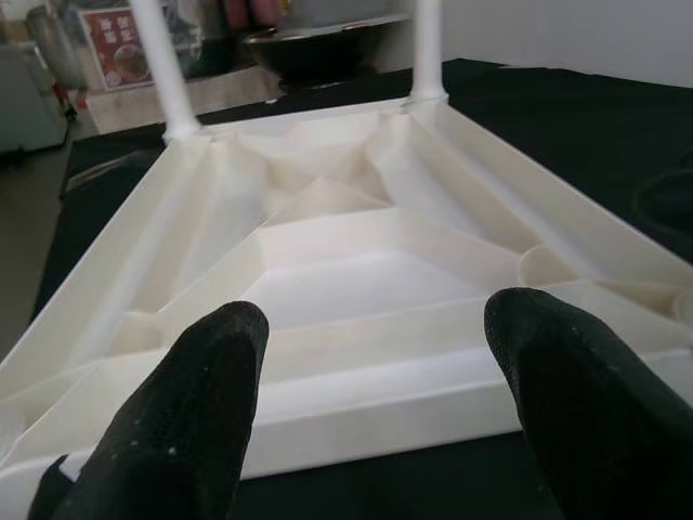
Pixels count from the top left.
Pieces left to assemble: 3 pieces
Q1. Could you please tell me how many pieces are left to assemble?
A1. There are 3 pieces left to assemble.

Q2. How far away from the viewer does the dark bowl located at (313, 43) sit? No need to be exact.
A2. ~94 cm

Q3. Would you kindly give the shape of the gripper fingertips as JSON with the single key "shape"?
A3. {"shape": "rounded"}

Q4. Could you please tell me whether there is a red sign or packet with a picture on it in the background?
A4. Yes, there is.

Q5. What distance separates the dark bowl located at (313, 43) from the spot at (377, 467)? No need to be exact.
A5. ~94 cm

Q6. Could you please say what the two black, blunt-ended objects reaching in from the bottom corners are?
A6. Gripper fingers

